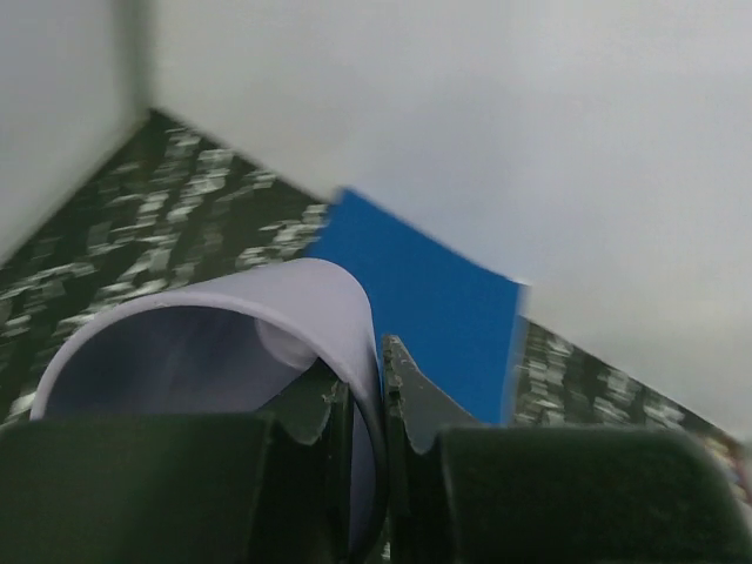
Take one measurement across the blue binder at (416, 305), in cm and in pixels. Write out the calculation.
Real span ≈ 31.6 cm
Endpoints: (311, 246), (516, 361)
Apparent span = √((516 − 311)² + (361 − 246)²) = 235 px
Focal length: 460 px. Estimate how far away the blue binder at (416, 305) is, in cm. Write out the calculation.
Depth = focal length × real span / apparent span = 460 × 31.6 / 235 = 61.9 cm
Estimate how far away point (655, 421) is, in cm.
78.4
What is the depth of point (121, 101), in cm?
59.3
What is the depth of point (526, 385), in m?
0.704
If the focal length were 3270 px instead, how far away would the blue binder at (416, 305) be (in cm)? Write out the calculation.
Depth = focal length × real span / apparent span = 3270 × 31.6 / 235 = 439.7 cm
